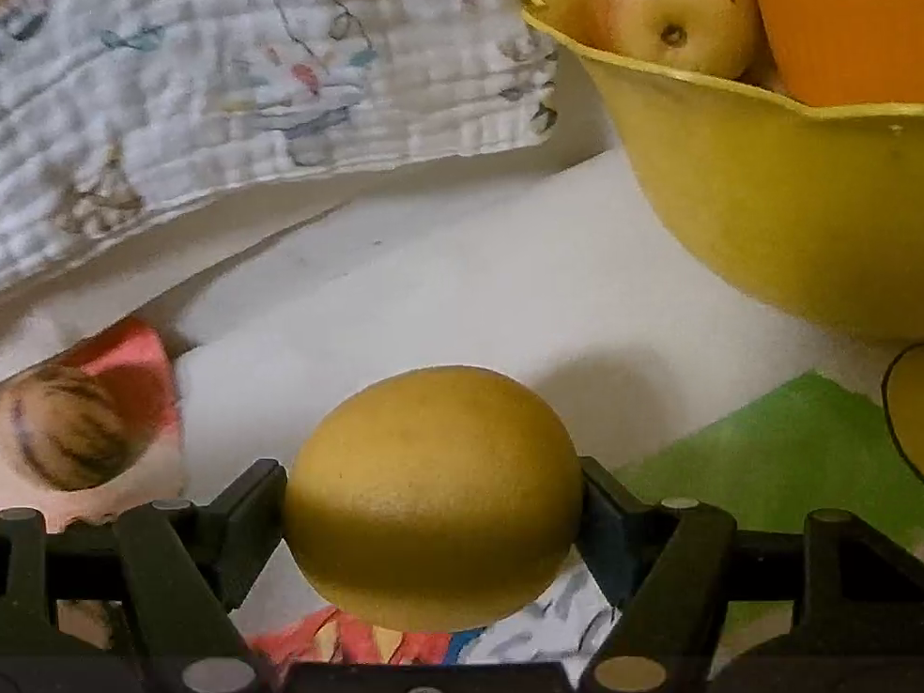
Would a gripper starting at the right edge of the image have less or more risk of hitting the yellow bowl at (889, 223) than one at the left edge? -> More.
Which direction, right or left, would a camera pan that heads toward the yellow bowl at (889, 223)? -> Right.
